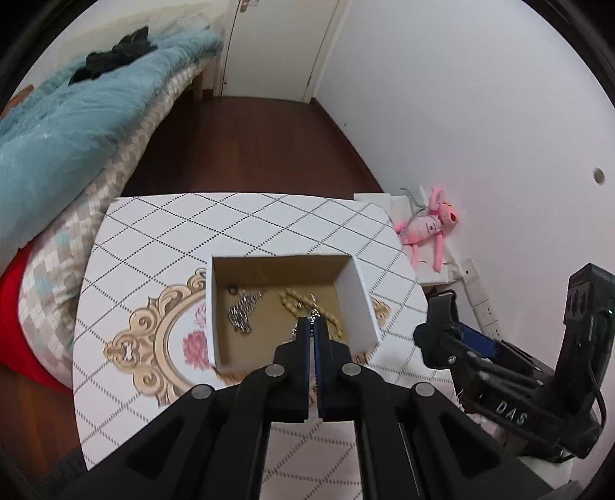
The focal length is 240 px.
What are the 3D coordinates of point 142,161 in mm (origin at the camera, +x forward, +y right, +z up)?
(967, -917, 548)

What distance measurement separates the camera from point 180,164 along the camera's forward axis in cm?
102.7

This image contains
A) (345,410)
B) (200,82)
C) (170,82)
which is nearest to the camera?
(345,410)

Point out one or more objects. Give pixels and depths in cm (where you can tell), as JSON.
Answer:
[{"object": "patterned table", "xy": [153, 231], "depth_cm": 30.8}, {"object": "silver chain", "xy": [241, 312]}, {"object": "pink plush toy", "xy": [427, 227], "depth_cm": 79.5}, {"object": "door", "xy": [276, 45]}, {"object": "open white cardboard box", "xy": [361, 299], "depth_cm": 27.4}, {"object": "blue blanket", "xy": [77, 107]}]

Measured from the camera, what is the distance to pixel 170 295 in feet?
0.88

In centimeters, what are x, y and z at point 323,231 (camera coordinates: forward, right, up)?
(40.2, 2.3, 5.1)

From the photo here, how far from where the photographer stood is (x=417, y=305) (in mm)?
373

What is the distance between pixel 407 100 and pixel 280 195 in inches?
38.79

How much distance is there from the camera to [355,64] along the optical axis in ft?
3.95

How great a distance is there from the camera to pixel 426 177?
0.89m

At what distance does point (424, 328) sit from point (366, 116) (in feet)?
4.77

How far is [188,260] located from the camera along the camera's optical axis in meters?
0.30

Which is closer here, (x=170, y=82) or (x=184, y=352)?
(x=184, y=352)

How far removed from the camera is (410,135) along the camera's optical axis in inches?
36.74

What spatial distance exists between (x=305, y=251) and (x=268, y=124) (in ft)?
4.92

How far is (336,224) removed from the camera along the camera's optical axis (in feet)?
1.39

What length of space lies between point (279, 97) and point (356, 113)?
94.1cm

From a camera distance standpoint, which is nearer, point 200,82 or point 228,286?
point 228,286
